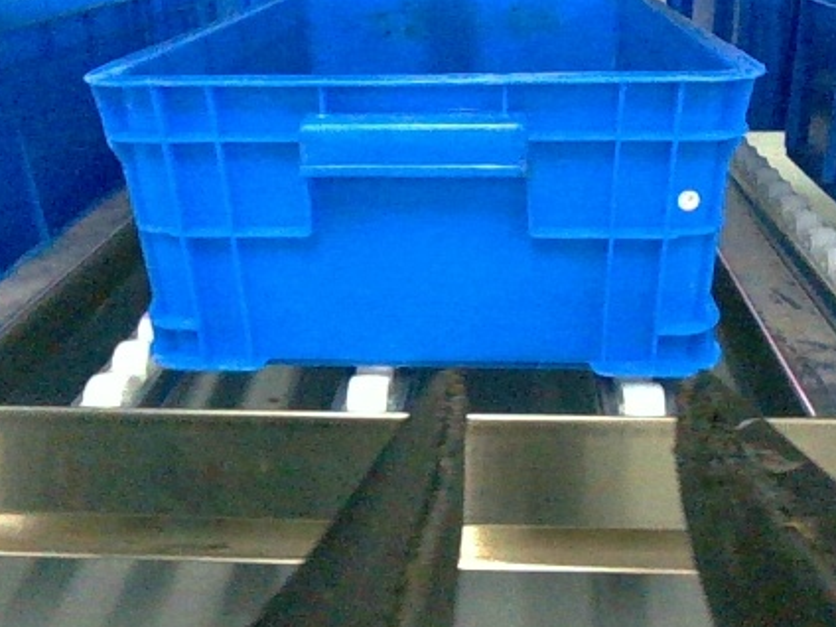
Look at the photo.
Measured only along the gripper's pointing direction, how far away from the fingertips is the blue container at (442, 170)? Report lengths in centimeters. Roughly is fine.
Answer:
about 25 cm
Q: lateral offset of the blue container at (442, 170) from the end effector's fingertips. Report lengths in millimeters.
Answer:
left 18 mm
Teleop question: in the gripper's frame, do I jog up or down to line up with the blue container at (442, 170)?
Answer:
down
